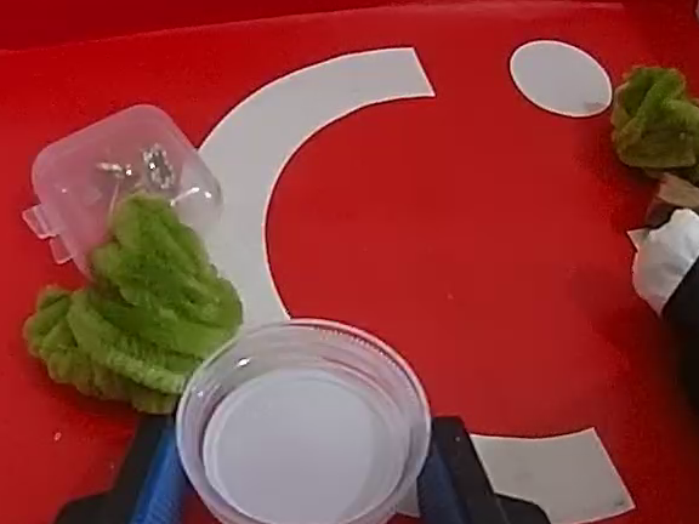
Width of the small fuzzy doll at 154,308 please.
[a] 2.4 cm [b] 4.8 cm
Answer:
[a] 2.4 cm
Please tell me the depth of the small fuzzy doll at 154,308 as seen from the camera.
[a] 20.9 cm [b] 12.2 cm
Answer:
[b] 12.2 cm
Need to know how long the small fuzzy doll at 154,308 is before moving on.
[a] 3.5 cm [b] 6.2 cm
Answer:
[a] 3.5 cm
